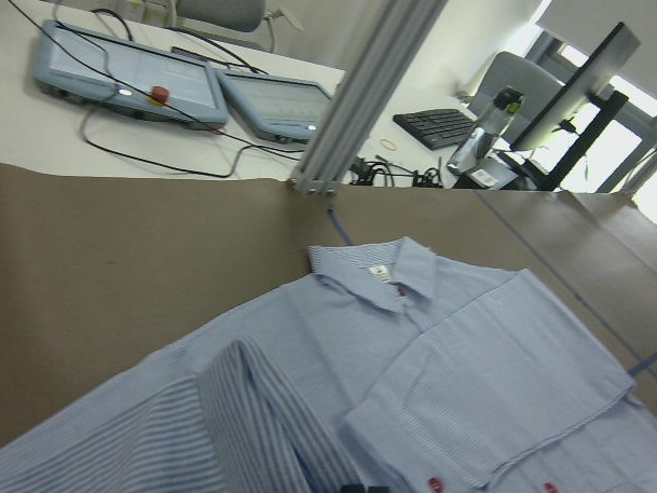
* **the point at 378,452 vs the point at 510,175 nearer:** point at 378,452
